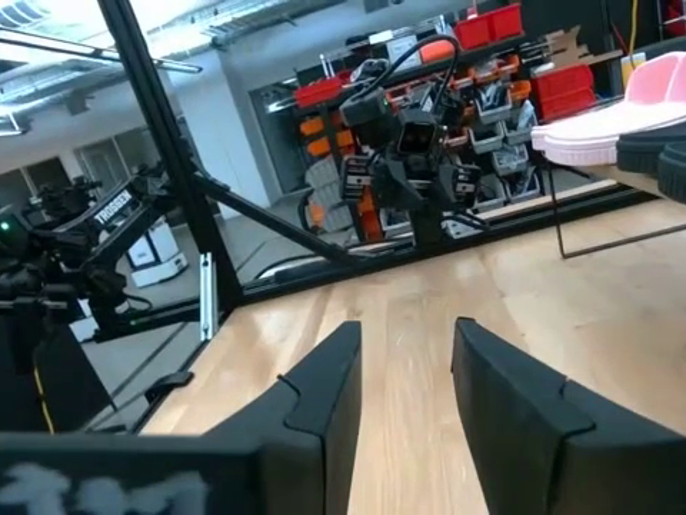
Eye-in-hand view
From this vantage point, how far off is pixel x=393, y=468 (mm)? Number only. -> 340
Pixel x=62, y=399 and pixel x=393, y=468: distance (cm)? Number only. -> 263.3
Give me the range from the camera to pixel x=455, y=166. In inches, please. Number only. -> 23.1
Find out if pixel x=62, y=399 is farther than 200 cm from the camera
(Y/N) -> Y
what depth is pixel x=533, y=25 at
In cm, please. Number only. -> 439.3
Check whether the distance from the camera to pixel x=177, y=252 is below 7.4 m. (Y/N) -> Y
